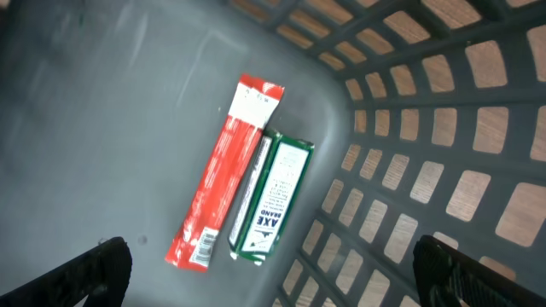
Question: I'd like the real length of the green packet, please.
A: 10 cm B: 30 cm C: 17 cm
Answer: A

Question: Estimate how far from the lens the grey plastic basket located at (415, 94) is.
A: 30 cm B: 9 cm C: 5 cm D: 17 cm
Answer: D

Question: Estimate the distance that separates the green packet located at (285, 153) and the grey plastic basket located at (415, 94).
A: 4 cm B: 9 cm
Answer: B

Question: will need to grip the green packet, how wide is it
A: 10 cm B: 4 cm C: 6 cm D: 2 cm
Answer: B

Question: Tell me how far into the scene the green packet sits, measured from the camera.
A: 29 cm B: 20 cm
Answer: B

